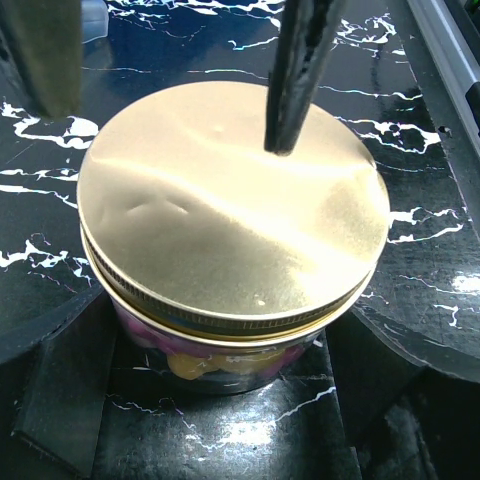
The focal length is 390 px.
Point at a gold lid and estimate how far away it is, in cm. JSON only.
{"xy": [213, 230], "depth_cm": 8.9}
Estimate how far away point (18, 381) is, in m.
0.074
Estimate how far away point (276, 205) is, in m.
0.093
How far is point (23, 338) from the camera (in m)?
0.085
